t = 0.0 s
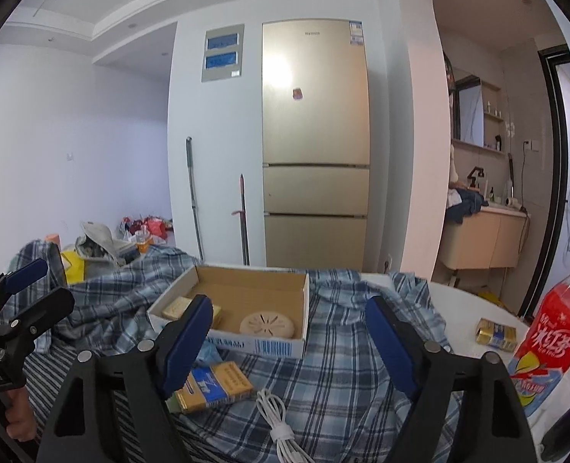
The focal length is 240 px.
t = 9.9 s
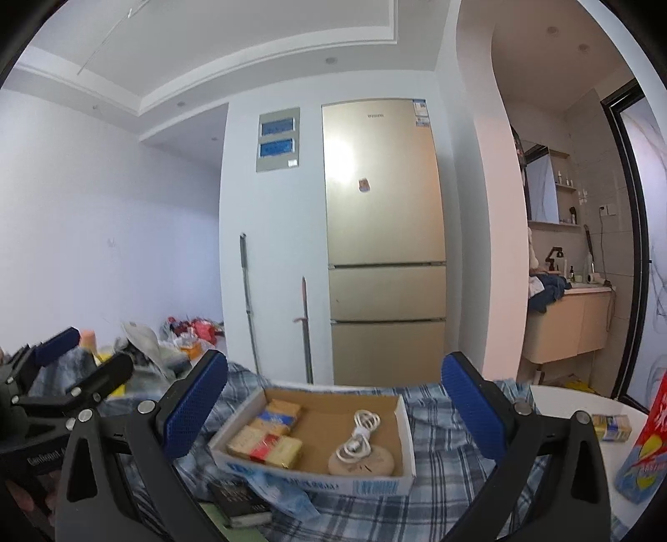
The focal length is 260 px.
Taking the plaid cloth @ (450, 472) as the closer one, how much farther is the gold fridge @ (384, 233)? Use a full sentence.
Measured from the camera, the gold fridge @ (384, 233) sits behind the plaid cloth @ (450, 472) by 0.86 m.
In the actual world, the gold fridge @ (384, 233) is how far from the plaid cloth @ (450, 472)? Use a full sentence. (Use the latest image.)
Taking depth into account, the gold fridge @ (384, 233) and the plaid cloth @ (450, 472) are 0.97 m apart.
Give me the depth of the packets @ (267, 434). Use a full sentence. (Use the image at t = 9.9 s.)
From the look of it, the packets @ (267, 434) are 0.30 m from the camera.
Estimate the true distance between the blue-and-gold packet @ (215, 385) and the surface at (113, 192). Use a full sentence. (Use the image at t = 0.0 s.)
The distance from the blue-and-gold packet @ (215, 385) to the surface at (113, 192) is 3.14 m.
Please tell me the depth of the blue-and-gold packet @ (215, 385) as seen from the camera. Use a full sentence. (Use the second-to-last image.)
Along the camera's viewing axis, the blue-and-gold packet @ (215, 385) is 0.21 m out.
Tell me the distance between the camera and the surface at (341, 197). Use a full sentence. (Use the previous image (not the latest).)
In camera coordinates, the surface at (341, 197) has a depth of 1.12 m.
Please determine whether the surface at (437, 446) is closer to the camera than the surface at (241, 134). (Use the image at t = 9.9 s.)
Yes.
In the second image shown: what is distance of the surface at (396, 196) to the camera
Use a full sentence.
The estimated depth of the surface at (396, 196) from the camera is 1.06 m.
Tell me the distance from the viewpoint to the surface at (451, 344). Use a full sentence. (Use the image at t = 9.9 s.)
The depth of the surface at (451, 344) is 1.57 m.
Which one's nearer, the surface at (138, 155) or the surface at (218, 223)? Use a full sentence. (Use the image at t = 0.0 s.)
Between the surface at (218, 223) and the surface at (138, 155), the nearer to the camera turns out to be the surface at (218, 223).
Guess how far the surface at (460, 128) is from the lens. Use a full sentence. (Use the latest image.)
The distance from the camera to the surface at (460, 128) comes out to 1.24 m.
